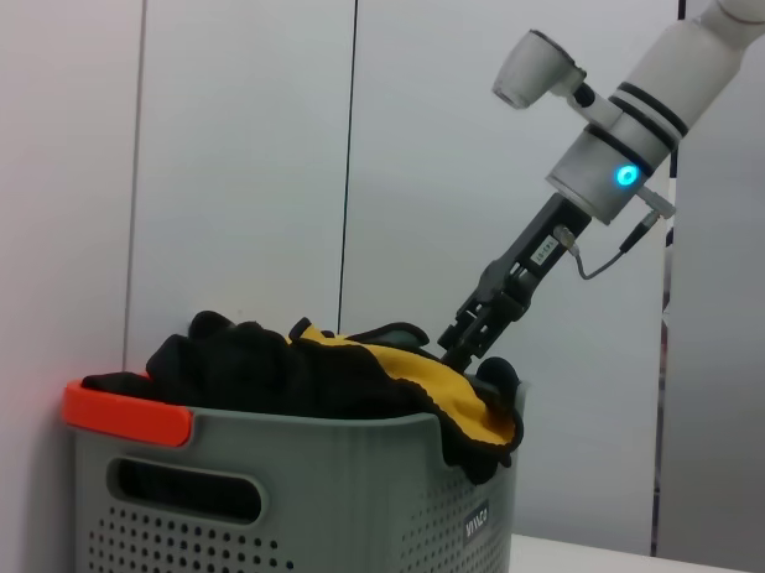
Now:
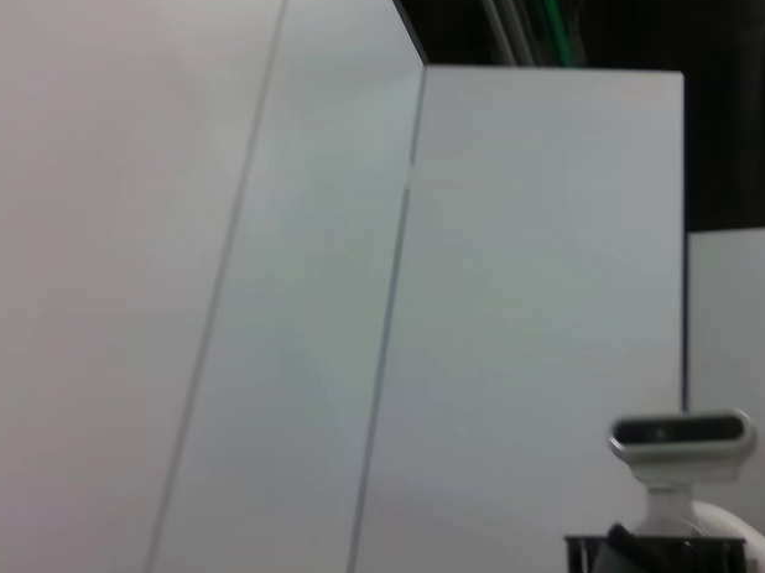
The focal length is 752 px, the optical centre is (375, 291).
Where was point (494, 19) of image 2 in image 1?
out of view
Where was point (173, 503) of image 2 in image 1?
[143, 195]
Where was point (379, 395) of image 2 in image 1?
[355, 92]
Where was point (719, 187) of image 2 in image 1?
out of view
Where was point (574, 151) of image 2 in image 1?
out of view
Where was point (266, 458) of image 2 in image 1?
[238, 154]
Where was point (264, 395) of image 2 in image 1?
[226, 85]
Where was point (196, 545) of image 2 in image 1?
[175, 238]
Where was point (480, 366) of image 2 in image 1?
[462, 51]
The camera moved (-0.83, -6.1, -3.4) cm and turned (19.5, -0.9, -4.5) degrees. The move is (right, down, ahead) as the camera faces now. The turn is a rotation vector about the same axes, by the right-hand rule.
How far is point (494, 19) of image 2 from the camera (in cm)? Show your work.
In image 1: out of view, so can't triangulate
Estimated depth ≈ 238.6 cm
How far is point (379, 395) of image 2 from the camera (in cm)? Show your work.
In image 1: (355, 92)
Lens distortion: small
Without the rotation = (355, 92) rotated by (-19.5, 0.9, 4.5) degrees = (373, 352)
Disparity in y = 352 - 395 = -43 px
Pixels from centre = 352 - 291 = 61 px
Depth = (focal length * move down - pixels from centre * move ahead) / disparity = (752 * (-6.1) - 61 * (-3.4)) / (-43) = (-4587.2 - (-207.4)) / (-43) = -4379.8 / (-43) = 101.9 cm
